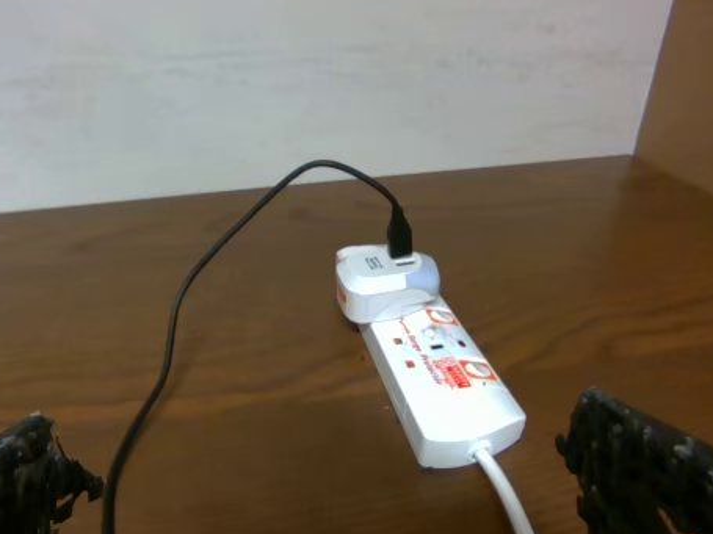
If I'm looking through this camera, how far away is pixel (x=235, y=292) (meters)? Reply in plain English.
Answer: The range from the camera to pixel (x=235, y=292) is 0.429 meters.
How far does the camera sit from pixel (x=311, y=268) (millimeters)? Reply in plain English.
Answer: Along the camera's viewing axis, pixel (x=311, y=268) is 465 millimeters out.
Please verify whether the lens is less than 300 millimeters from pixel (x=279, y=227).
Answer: no
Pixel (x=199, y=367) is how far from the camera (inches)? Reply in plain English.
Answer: The depth of pixel (x=199, y=367) is 13.7 inches.
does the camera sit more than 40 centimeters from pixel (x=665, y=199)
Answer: yes
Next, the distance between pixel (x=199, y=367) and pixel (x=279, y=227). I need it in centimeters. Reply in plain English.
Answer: The straight-line distance between pixel (x=199, y=367) and pixel (x=279, y=227) is 21.6 centimeters.
